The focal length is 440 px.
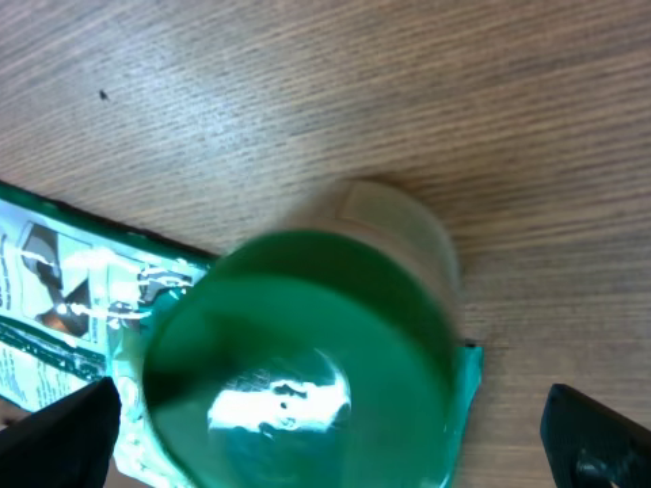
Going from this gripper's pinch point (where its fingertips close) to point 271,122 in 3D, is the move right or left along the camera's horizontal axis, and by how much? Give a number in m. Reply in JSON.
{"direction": "left", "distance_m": 0.020}

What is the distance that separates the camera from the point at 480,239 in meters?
0.146

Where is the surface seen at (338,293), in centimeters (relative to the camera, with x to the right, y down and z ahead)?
(0.2, 0.9, 7.9)

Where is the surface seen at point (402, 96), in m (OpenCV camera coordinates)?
(0.024, -0.046, 0.138)

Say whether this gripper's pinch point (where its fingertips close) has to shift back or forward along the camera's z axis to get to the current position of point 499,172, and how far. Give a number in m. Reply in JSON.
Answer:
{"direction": "forward", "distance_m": 0.042}

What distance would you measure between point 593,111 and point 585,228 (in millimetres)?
35

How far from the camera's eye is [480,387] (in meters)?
0.166

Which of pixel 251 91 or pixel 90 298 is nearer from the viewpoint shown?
pixel 251 91

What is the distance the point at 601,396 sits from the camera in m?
0.152

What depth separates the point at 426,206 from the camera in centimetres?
14.7

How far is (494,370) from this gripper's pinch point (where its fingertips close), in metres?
0.091

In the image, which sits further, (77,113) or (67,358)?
(67,358)

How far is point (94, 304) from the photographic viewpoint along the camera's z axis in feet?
0.647

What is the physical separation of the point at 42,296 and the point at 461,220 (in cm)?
18.8

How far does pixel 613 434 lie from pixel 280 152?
0.409ft

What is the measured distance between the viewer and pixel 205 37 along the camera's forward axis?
5.93 inches

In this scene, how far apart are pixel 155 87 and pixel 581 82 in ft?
0.466

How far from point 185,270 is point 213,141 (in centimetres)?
5.4

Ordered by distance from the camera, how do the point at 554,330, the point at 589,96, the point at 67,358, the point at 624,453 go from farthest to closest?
1. the point at 67,358
2. the point at 554,330
3. the point at 589,96
4. the point at 624,453

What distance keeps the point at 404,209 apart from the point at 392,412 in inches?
2.87

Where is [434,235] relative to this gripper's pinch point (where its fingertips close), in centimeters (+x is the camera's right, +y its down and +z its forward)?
(3.5, -3.7, 4.9)

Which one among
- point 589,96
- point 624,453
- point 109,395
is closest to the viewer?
point 624,453

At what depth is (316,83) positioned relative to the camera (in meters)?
0.145

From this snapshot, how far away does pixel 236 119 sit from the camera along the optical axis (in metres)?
0.158

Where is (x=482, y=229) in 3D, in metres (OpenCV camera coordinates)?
(0.052, -0.005, 0.145)

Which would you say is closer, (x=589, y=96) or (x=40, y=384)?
(x=589, y=96)

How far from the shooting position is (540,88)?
125 mm
